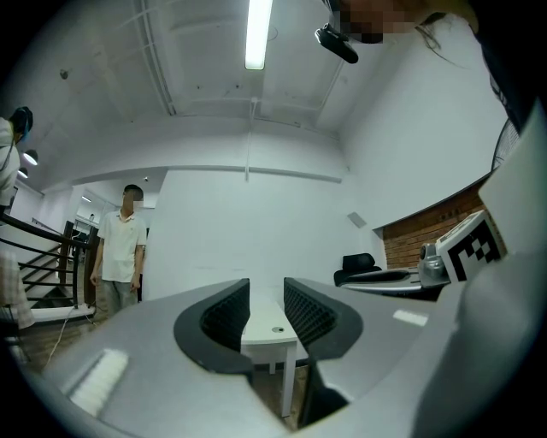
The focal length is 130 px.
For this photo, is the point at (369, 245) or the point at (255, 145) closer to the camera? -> the point at (369, 245)
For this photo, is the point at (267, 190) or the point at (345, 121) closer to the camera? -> the point at (267, 190)
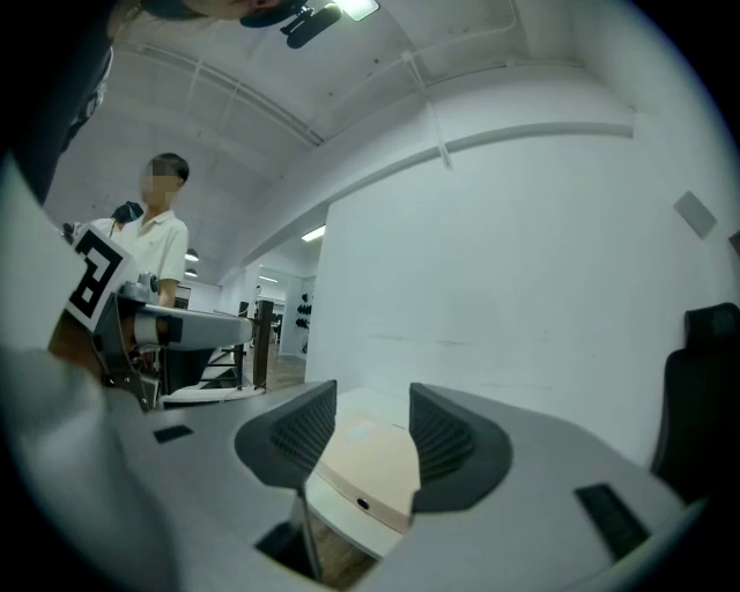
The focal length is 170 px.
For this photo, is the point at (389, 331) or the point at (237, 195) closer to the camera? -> the point at (389, 331)
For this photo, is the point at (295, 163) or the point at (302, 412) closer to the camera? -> the point at (302, 412)
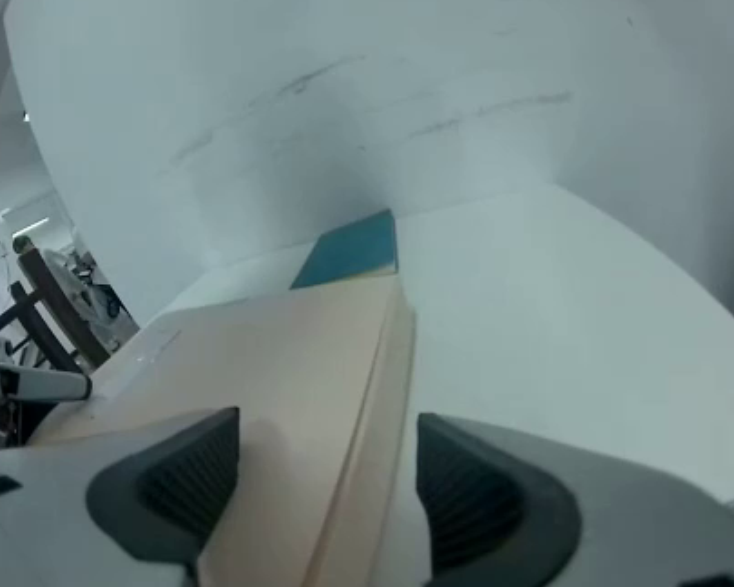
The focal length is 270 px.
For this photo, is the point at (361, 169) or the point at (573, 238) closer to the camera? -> the point at (573, 238)
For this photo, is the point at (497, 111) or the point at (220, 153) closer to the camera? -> the point at (497, 111)
